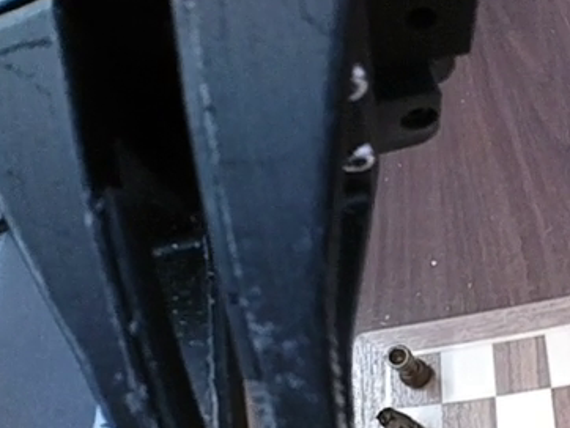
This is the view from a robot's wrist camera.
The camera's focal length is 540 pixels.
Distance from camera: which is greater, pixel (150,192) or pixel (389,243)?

Pixel (389,243)

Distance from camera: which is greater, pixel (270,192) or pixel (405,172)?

Pixel (405,172)

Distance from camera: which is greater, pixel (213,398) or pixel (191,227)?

Pixel (191,227)

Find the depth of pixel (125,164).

2.9 in

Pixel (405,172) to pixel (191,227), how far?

13.0 in

